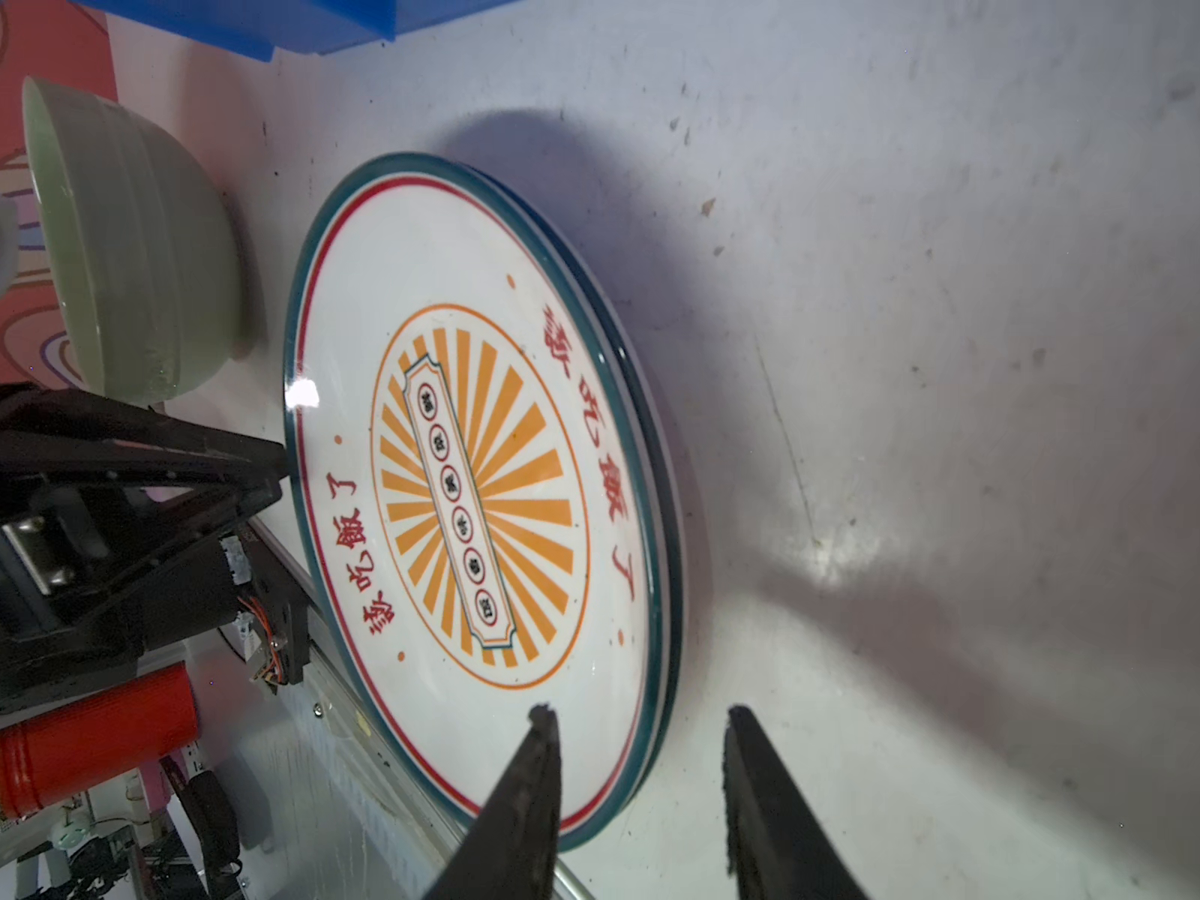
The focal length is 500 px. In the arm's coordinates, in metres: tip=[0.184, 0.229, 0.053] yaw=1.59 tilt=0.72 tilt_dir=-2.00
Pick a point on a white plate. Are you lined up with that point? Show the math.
White plate: at (464, 429)
Spot straight below the gripper: (740, 638)
Gap right in the picture ≈ -0.093 m
Gap up in the picture ≈ 0.043 m
Picture right, in the arm's axes = (cos(yaw), sin(yaw)) = (cos(1.59), sin(1.59)) = (-0.019, 1.000)
Picture up, in the arm's axes = (-sin(yaw), cos(yaw)) = (-1.000, -0.019)
Move = gap right × picture right + gap up × picture up = -0.093 × (-0.019, 1.000) + 0.043 × (-1.000, -0.019) = (-0.041, -0.094) m
New position = tip + move = (0.184, 0.229) + (-0.041, -0.094) = (0.143, 0.135) m
Distance to move = √((-0.041)² + (-0.094)²) = 0.103 m
Lined up (within 0.02 m)? 0.103 ≥ 0.02, so no
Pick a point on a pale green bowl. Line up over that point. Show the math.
Pale green bowl: at (134, 217)
Spot straight below the gripper: (740, 638)
Gap right in the picture ≈ -0.295 m
Gap up in the picture ≈ 0.126 m
Picture right, in the arm's axes = (cos(yaw), sin(yaw)) = (cos(1.59), sin(1.59)) = (-0.019, 1.000)
Picture up, in the arm's axes = (-sin(yaw), cos(yaw)) = (-1.000, -0.019)
Move = gap right × picture right + gap up × picture up = -0.295 × (-0.019, 1.000) + 0.126 × (-1.000, -0.019) = (-0.120, -0.297) m
New position = tip + move = (0.184, 0.229) + (-0.120, -0.297) = (0.064, -0.068) m
Distance to move = √((-0.120)² + (-0.297)²) = 0.320 m
Lined up before the move (within 0.02 m)? 0.320 ≥ 0.02, so no
